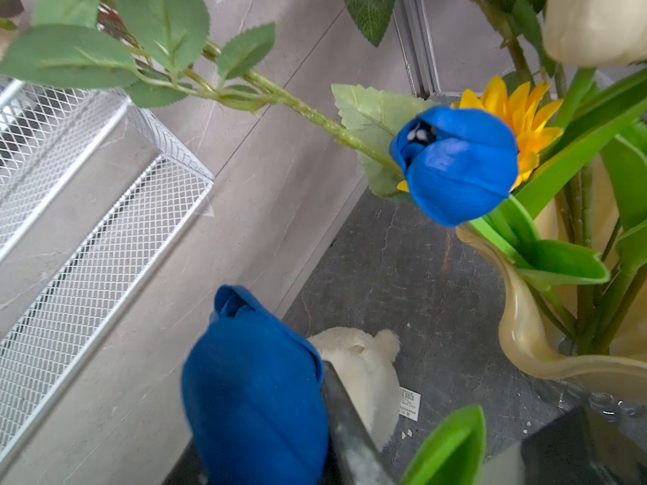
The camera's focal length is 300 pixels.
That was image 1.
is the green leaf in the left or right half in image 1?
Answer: left
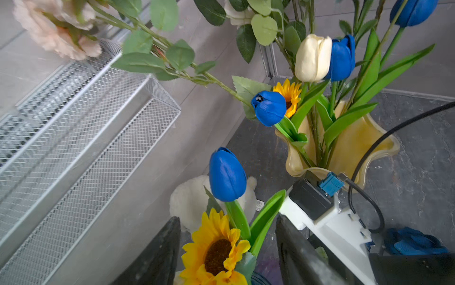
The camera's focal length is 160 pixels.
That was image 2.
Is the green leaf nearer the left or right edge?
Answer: right
